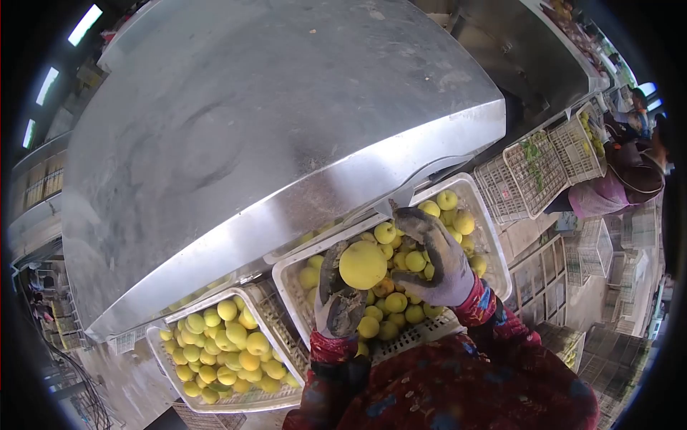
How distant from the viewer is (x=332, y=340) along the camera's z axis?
29.7 cm

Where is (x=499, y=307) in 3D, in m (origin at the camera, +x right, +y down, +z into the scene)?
(0.247, 0.133, 0.270)

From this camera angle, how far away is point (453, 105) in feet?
0.553

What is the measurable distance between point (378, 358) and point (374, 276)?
1.208ft

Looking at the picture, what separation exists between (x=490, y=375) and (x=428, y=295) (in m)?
0.168

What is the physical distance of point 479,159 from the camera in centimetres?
112.6

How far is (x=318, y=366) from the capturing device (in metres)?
0.301

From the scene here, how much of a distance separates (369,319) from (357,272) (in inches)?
12.30

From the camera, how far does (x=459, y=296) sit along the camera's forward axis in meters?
0.252

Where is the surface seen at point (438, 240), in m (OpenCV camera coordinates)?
(0.108, 0.019, 0.238)

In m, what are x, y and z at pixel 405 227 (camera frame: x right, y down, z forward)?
(0.069, 0.004, 0.250)

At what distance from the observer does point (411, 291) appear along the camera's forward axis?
10.34 inches

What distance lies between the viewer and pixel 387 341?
557mm

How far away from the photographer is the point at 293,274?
0.558 meters

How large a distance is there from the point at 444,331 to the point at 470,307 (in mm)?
269

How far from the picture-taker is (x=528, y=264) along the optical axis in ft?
4.104
